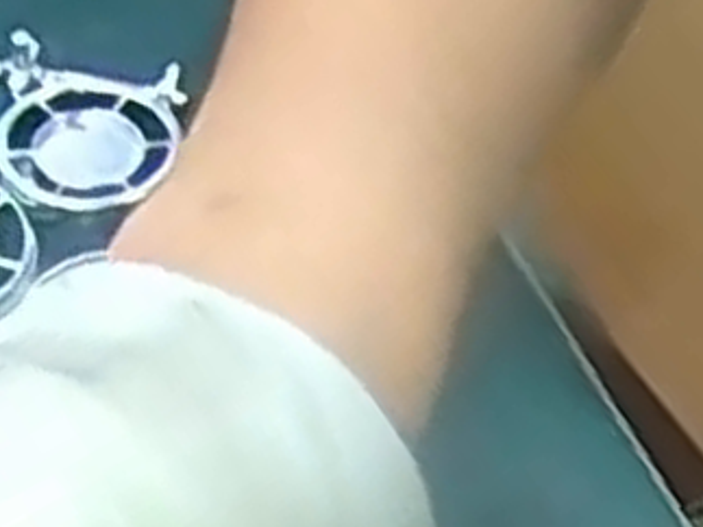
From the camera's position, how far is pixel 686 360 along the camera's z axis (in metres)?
0.765

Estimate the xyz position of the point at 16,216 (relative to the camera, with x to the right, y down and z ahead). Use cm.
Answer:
(-6.8, -1.0, 34.9)

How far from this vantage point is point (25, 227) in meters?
0.348

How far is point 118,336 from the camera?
230mm

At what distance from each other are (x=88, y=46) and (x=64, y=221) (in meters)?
0.056

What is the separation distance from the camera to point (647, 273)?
29.38 inches

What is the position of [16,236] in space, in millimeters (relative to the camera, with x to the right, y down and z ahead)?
(-68, -6, 349)

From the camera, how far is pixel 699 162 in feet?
2.430

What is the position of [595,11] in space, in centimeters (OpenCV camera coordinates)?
(4.9, -5.0, 36.0)

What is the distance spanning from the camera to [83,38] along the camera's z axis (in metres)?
0.392

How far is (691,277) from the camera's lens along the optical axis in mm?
755

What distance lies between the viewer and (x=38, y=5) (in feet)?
1.296

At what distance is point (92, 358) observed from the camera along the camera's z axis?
22.4cm
